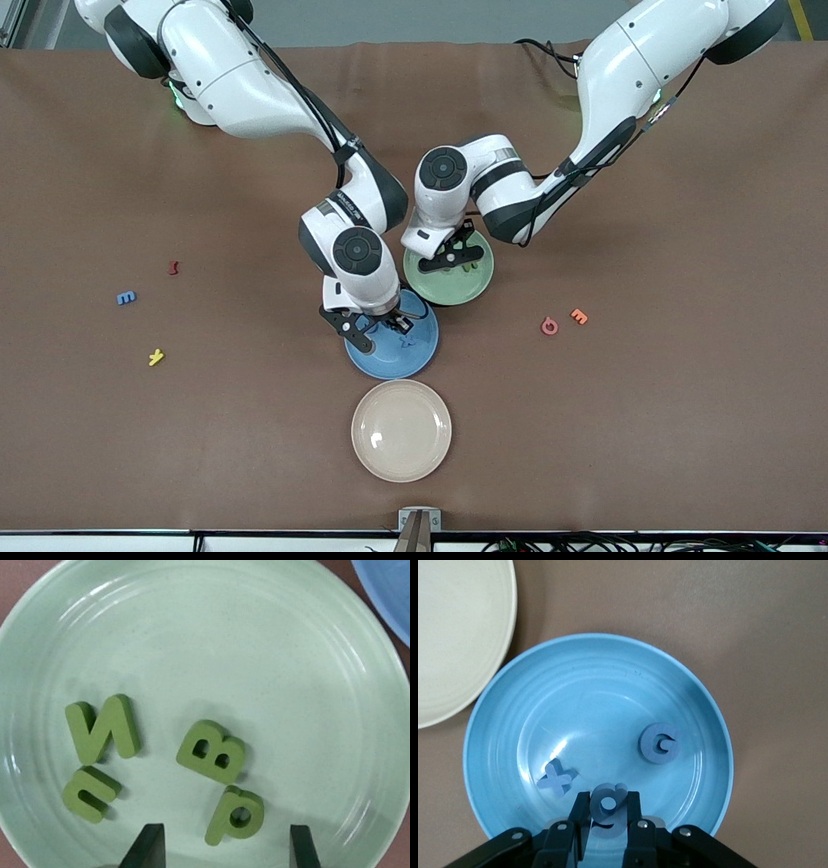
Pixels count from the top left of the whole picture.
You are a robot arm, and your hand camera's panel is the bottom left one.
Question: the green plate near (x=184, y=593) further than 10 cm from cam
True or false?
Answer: True

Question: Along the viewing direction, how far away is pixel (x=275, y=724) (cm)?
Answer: 20 cm

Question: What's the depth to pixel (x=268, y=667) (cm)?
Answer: 19 cm

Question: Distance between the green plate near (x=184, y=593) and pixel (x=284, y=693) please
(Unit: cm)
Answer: 7 cm

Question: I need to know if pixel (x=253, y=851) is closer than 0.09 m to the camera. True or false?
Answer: False

